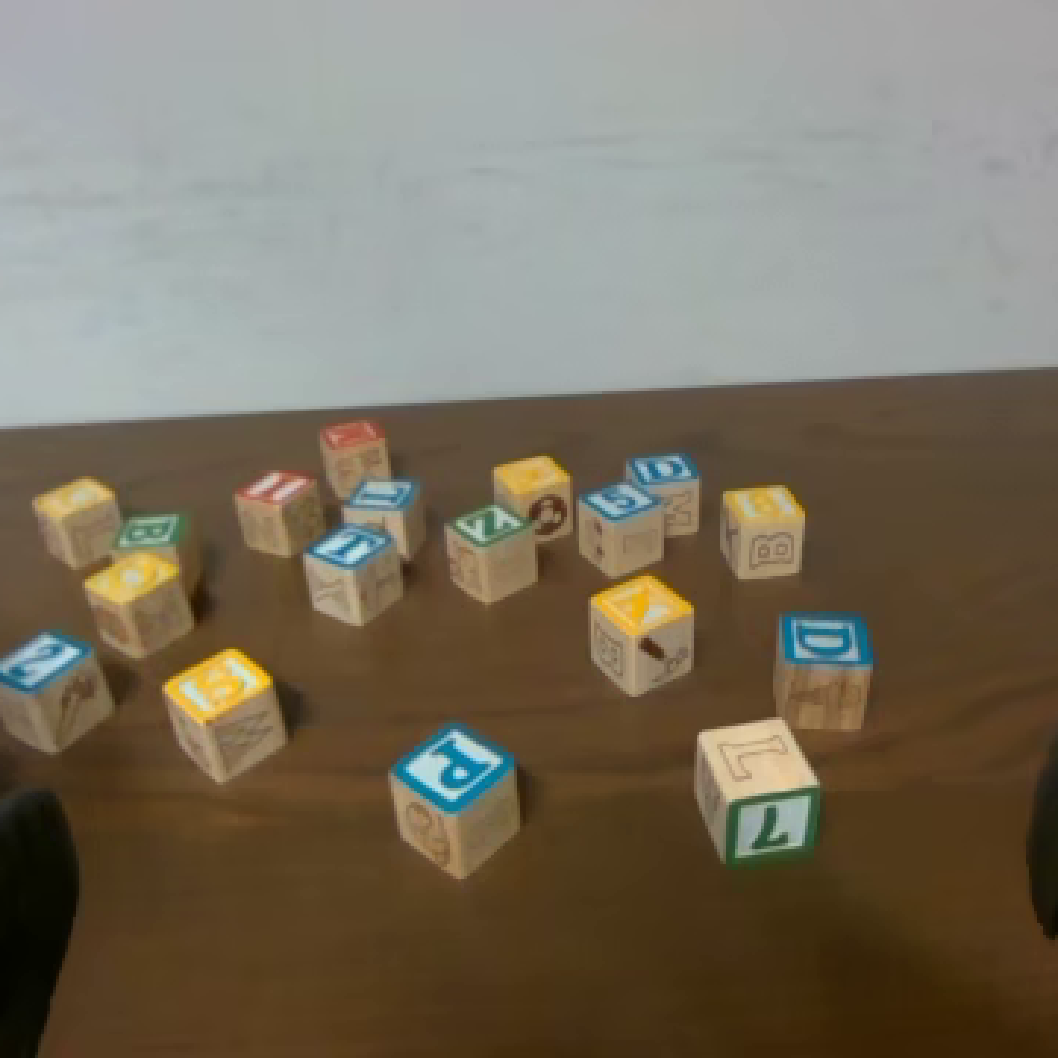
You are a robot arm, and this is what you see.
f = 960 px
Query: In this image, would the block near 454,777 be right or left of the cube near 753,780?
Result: left
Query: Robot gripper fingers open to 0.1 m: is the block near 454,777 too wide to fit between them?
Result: Nope.
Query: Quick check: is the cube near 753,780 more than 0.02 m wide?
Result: Yep.
